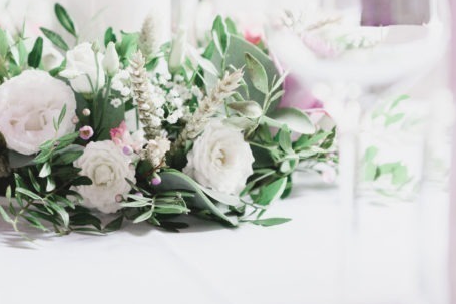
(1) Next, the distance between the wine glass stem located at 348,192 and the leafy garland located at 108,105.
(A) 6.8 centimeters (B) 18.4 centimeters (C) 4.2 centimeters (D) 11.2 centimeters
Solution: B
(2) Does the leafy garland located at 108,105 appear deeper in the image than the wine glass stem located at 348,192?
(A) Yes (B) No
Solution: A
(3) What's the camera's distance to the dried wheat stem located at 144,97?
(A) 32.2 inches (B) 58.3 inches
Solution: A
